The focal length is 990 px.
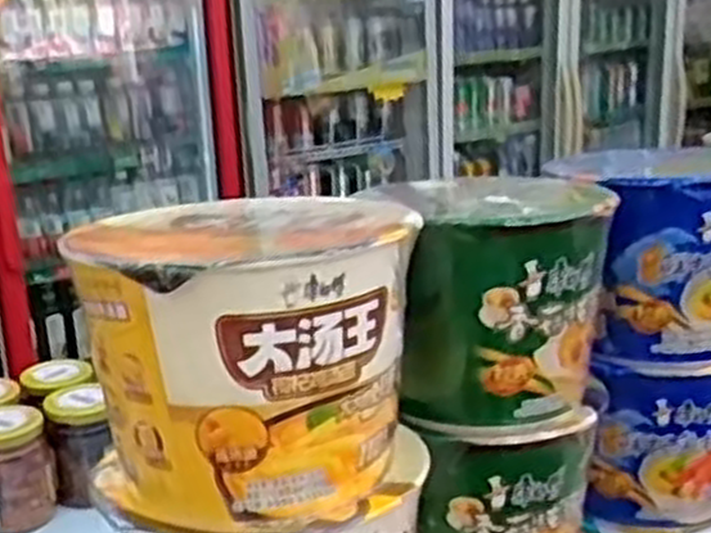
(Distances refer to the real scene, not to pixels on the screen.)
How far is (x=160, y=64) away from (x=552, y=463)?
2309 millimetres

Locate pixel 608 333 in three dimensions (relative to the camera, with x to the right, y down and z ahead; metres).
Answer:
(0.142, 0.038, 0.558)

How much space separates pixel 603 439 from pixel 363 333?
25.6 centimetres

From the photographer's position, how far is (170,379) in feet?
1.184

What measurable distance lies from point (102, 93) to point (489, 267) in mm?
2236

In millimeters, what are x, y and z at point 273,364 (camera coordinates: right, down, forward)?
(-30, 35, 357)

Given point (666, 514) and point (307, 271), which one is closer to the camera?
point (307, 271)

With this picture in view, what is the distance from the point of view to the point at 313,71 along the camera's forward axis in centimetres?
282.5

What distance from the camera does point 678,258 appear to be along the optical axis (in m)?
0.525

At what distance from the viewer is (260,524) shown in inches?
14.82

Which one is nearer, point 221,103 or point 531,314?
point 531,314

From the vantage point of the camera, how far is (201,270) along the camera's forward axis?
0.339m

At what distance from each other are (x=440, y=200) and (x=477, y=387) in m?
0.112

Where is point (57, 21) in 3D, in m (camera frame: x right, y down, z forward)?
(-0.719, -0.591, 2.391)

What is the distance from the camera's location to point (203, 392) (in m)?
0.359

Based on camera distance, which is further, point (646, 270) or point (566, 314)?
point (646, 270)

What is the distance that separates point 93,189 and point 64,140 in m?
0.146

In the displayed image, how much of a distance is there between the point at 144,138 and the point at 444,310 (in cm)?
227.6

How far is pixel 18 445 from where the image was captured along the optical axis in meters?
0.796

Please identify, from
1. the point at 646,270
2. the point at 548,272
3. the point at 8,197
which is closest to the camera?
the point at 548,272

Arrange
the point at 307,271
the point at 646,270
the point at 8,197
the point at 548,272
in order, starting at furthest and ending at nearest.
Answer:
the point at 8,197, the point at 646,270, the point at 548,272, the point at 307,271

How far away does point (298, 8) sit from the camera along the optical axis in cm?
271.6

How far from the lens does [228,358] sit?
0.354m
